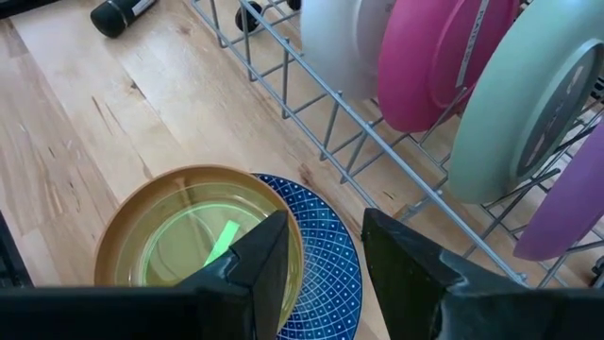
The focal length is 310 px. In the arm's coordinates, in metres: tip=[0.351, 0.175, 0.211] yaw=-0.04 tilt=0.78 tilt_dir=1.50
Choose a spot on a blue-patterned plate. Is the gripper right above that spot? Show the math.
Blue-patterned plate: pixel (324, 319)
Spot straight below the gripper: (307, 275)
Offset right in the picture: about 0.016 m
Offset up in the picture: about -0.039 m
Picture right, in the arm's axes = (cos(yaw), sin(yaw)) = (cos(-0.04), sin(-0.04)) = (0.999, -0.040)
Picture up, in the arm's axes = (-sin(yaw), cos(yaw)) = (0.040, 0.999)
Move = offset right * picture right + offset up * picture up = 0.016 * (0.999, -0.040) + (-0.039) * (0.040, 0.999) = (0.014, -0.040) m
New position = tip + move = (0.351, 0.175) + (0.014, -0.040) = (0.365, 0.135) m
Distance to move = sqrt(0.014^2 + (-0.040)^2) = 0.042 m
Lined up (within 0.02 m)? 0.042 >= 0.02, so no
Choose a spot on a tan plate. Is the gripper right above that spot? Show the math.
Tan plate: pixel (192, 212)
Spot straight below the gripper: (307, 275)
Offset right in the picture: about -0.113 m
Offset up in the picture: about 0.057 m
Picture right, in the arm's axes = (cos(yaw), sin(yaw)) = (cos(-0.04), sin(-0.04)) = (0.999, -0.040)
Picture up, in the arm's axes = (-sin(yaw), cos(yaw)) = (0.040, 0.999)
Move = offset right * picture right + offset up * picture up = -0.113 * (0.999, -0.040) + 0.057 * (0.040, 0.999) = (-0.111, 0.061) m
New position = tip + move = (0.351, 0.175) + (-0.111, 0.061) = (0.240, 0.236) m
Distance to move = sqrt((-0.111)^2 + 0.061^2) = 0.127 m
Lined up (within 0.02 m)? 0.127 >= 0.02, so no
